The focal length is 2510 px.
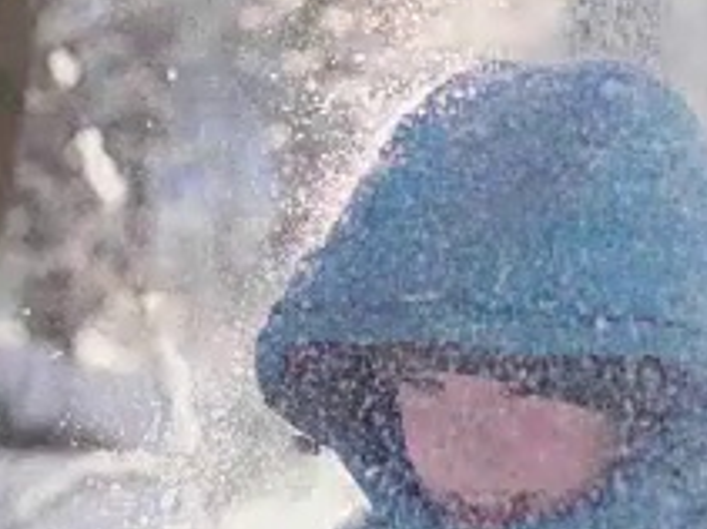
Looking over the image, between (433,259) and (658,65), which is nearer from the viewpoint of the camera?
(433,259)

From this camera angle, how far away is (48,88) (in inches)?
487

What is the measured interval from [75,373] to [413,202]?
9647mm

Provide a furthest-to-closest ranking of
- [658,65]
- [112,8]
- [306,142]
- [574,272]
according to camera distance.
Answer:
[112,8]
[306,142]
[658,65]
[574,272]

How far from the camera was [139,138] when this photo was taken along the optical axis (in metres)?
13.7

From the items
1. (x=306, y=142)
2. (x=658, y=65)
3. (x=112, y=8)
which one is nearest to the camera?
(x=658, y=65)

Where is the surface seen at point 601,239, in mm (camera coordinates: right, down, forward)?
(142, -14, 1439)

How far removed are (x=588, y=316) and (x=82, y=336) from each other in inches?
506

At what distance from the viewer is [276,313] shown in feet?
5.24

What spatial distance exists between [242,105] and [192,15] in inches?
25.2

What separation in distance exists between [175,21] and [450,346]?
12.5 m

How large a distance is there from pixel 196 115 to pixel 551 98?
13193 mm

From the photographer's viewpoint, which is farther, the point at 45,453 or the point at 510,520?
the point at 45,453

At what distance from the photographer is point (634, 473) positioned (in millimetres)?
1458

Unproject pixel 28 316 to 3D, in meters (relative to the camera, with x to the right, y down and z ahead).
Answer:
(-1.78, 0.28, 14.07)

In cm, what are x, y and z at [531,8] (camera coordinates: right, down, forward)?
(51, -74, 727)

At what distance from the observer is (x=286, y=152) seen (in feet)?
36.4

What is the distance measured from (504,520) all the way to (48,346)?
426 inches

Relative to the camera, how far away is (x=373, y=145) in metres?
1.59

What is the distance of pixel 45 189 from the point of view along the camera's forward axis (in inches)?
512

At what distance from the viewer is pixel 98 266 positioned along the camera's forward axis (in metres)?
12.7

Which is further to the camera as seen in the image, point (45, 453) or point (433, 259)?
point (45, 453)

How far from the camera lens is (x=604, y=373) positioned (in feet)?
4.80
